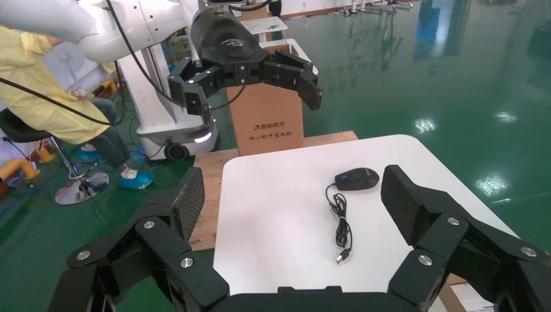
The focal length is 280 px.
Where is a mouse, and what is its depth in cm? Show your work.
Location: (357, 179)
Endpoints: (355, 168), (357, 190)
Apparent size = sqrt((357 - 355)^2 + (190 - 168)^2) = 22 px
Real size ≈ 5.2 cm
Distance from the camera = focal length * real size / apparent size = 280 * 5.2 / 22 = 66.2 cm
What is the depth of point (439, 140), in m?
1.977
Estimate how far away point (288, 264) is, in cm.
52.6
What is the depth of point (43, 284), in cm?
149.0
